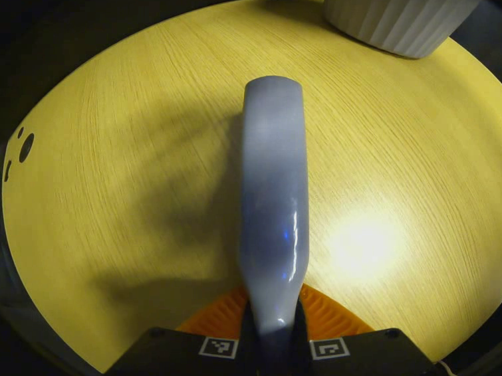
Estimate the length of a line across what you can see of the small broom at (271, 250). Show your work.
Real size ≈ 3.5 cm
Edge pixels: (239, 250), (308, 250)
Apparent size = 308 − 239 = 69 px
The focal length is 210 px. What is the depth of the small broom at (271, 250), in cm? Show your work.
Depth = focal length × real size ÷ apparent size = 210 × 3.5 ÷ 69 = 10.7 cm
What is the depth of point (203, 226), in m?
0.149
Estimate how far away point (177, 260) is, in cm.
14.4
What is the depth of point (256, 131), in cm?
11.0
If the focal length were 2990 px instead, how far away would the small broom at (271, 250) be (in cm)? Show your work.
Depth = focal length × real size ÷ apparent size = 2990 × 3.5 ÷ 69 = 151.7 cm
